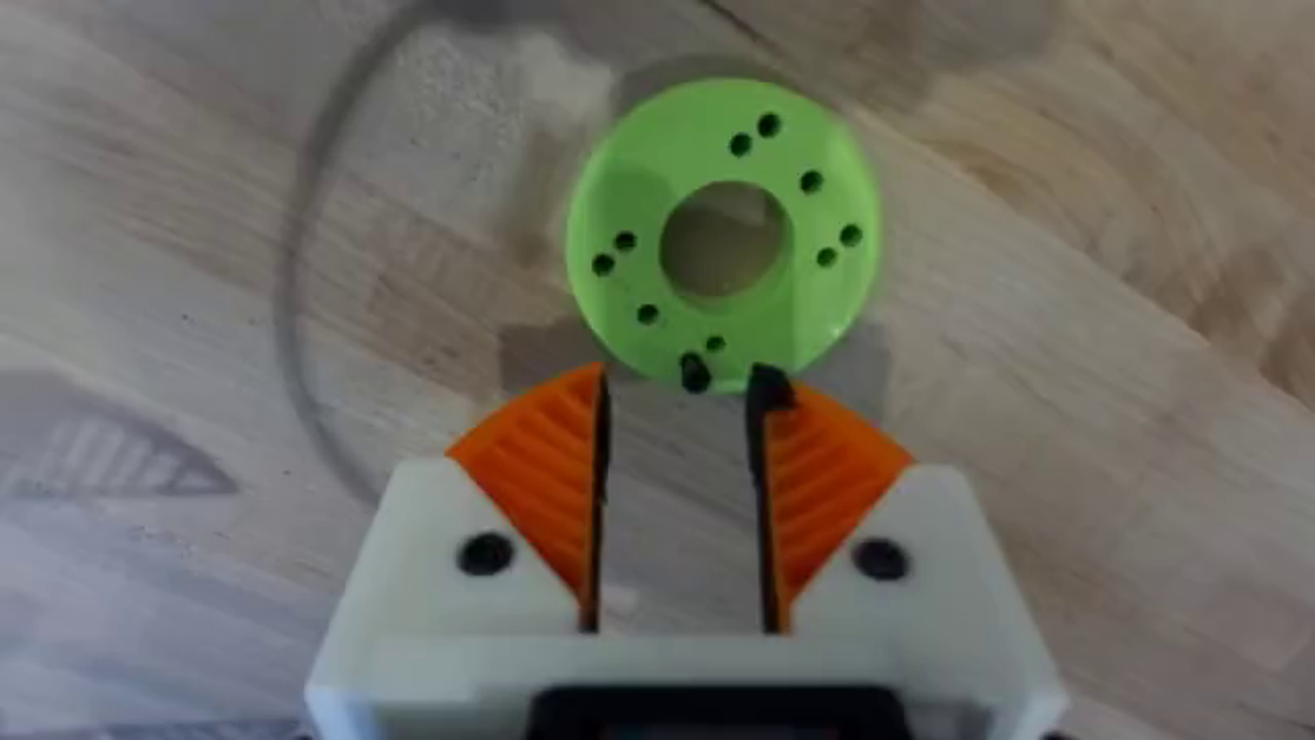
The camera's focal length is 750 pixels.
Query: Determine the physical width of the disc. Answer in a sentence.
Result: It's about 3.4 inches across.
